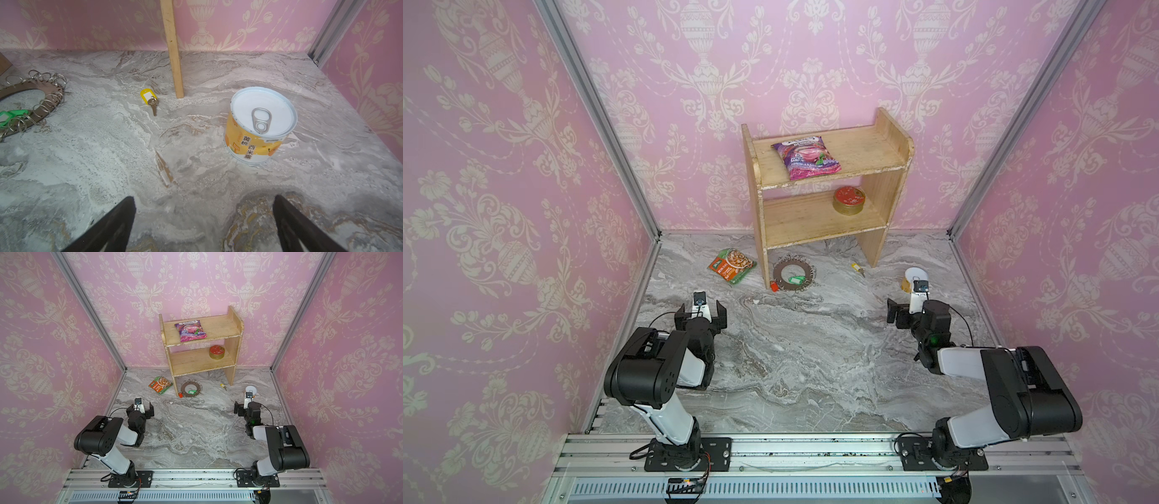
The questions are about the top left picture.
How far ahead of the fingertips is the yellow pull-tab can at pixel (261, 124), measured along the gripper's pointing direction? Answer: 7.5 centimetres
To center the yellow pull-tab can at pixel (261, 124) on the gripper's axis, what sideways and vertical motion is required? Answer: 6.6 centimetres right / 1.6 centimetres up
